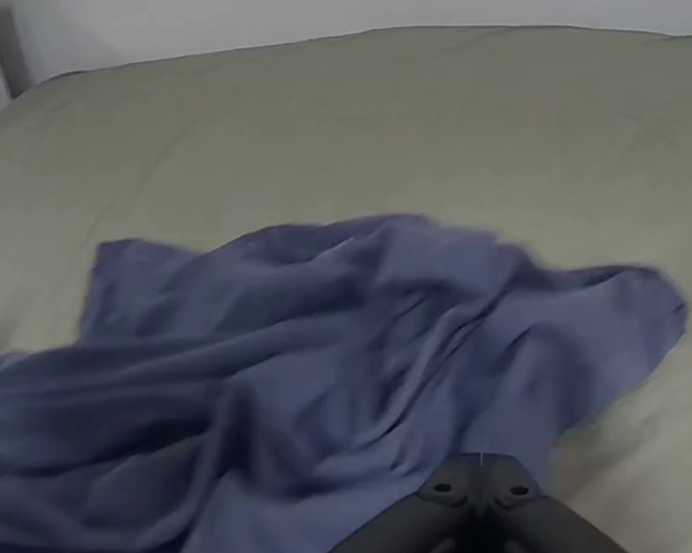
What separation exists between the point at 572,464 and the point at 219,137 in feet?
1.717

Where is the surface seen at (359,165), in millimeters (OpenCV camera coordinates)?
(11, -105, 472)

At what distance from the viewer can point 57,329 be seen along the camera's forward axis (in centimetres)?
37.8

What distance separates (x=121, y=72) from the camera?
103.5 cm

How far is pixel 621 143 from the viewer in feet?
1.373

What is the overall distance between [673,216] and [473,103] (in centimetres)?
29.0

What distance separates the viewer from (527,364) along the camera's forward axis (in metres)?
0.207

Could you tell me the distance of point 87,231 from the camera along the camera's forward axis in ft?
1.590

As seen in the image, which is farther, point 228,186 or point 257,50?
point 257,50

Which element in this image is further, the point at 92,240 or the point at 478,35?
the point at 478,35

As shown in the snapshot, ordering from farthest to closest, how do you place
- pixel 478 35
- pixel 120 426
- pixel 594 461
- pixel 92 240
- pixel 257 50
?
pixel 257 50, pixel 478 35, pixel 92 240, pixel 120 426, pixel 594 461

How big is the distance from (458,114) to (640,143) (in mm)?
201

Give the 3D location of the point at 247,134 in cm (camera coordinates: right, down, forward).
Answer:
(-12.2, -16.4, 58.2)

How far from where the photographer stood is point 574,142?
0.432 m

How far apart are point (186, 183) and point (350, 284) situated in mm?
318

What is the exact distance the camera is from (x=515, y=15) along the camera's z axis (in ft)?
2.852

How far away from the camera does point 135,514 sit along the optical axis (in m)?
0.235

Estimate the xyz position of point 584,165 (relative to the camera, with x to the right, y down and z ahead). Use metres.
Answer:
(0.207, -0.098, 0.399)

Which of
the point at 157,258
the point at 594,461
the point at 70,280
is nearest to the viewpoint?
the point at 594,461

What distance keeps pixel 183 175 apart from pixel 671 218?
1.560ft

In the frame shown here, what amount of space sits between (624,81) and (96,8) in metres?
1.266

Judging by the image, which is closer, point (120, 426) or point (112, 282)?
point (120, 426)

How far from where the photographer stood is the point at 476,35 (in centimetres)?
78.2
